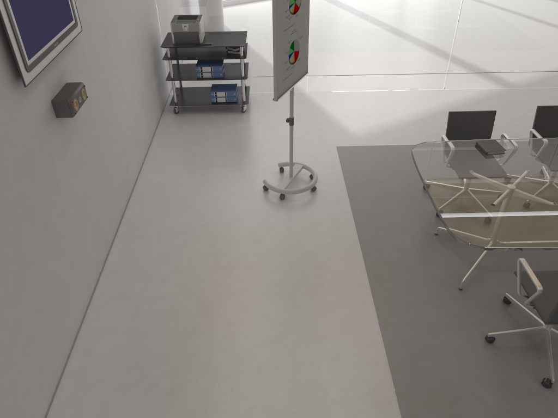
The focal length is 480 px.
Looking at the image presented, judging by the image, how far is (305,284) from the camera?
12.2 feet

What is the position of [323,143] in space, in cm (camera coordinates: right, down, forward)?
(51, -74, 546)

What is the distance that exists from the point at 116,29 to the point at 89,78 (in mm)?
930

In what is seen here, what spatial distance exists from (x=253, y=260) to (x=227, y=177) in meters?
1.27

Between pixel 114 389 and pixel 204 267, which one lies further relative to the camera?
pixel 204 267

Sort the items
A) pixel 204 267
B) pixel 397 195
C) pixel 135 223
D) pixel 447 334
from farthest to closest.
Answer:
pixel 397 195
pixel 135 223
pixel 204 267
pixel 447 334

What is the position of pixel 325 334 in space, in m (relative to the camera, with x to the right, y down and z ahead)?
(0.32, 0.86, 3.32)

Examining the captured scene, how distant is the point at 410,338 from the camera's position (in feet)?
10.8

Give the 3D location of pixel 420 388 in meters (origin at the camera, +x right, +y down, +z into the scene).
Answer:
(0.88, 1.11, 2.98)

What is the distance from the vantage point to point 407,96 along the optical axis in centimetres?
647

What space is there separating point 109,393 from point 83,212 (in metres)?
1.29

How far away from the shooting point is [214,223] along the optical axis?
4.31 m

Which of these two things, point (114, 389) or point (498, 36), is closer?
point (114, 389)

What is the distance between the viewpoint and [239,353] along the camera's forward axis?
3.20 meters

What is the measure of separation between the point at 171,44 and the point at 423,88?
11.1ft

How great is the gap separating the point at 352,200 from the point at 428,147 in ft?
3.04

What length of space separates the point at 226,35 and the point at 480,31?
323 centimetres

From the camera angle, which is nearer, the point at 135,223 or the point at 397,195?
the point at 135,223

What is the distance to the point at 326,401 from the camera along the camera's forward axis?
9.57ft

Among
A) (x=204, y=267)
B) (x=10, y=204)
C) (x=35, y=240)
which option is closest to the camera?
(x=10, y=204)

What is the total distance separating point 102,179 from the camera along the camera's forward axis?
3.92 m

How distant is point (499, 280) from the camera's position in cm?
371

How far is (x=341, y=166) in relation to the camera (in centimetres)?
505
